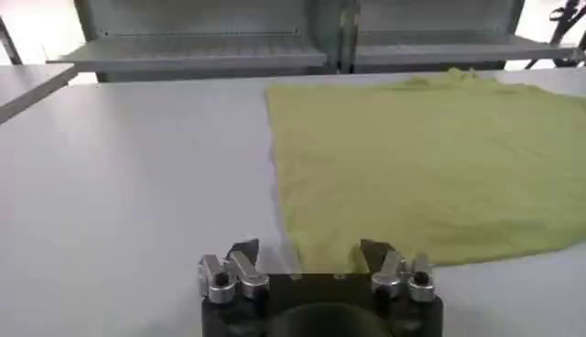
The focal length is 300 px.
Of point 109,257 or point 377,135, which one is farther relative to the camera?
point 377,135

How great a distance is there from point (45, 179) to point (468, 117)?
0.544 m

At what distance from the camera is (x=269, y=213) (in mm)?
267

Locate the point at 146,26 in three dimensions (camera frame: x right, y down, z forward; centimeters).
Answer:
(-61.5, -61.1, 125.3)

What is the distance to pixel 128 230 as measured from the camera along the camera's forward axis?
0.247 m

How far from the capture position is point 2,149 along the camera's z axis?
353 millimetres

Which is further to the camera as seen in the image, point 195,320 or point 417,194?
point 417,194

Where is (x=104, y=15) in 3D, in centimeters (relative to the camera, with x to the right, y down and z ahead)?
(-76.5, -63.5, 121.1)

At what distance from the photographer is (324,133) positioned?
0.398 m

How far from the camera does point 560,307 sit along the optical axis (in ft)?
0.643

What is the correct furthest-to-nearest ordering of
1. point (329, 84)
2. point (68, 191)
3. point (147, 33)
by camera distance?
1. point (147, 33)
2. point (329, 84)
3. point (68, 191)

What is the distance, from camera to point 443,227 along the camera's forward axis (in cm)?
25.4

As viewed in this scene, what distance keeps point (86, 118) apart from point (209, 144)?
0.207 m

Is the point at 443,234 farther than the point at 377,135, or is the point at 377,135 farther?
the point at 377,135

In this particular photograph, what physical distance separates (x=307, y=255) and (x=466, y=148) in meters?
0.265

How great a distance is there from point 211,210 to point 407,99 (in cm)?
39.3

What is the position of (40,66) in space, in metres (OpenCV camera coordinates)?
(-0.558, -0.233, 0.661)

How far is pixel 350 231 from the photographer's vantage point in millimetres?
249

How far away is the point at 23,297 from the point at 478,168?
0.413 metres

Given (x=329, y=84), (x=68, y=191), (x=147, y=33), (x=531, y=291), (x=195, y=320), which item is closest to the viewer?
(x=195, y=320)

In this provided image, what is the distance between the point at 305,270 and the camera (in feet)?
0.708

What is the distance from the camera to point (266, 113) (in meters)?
0.458

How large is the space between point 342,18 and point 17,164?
863mm
